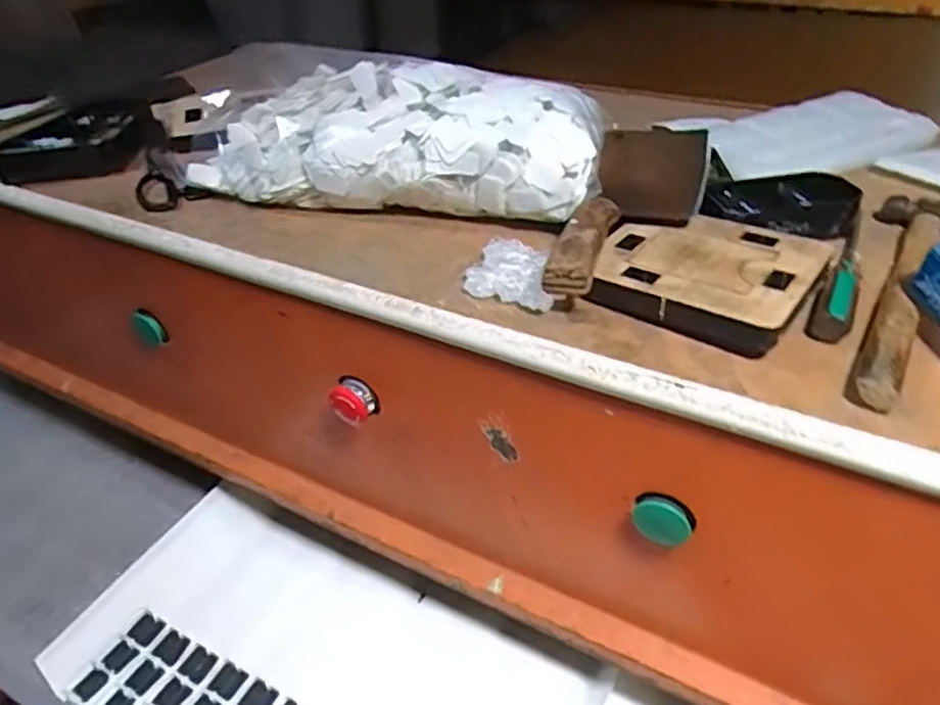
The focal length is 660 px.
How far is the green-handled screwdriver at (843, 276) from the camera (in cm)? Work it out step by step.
Opposite edges: (861, 209), (821, 341)
Real span parallel to the image plane ≈ 10.2 cm
Apparent span = √((861 − 821)² + (341 − 209)²) = 138 px
Depth = focal length × real span / apparent span = 660 × 10.2 / 138 = 48.8 cm
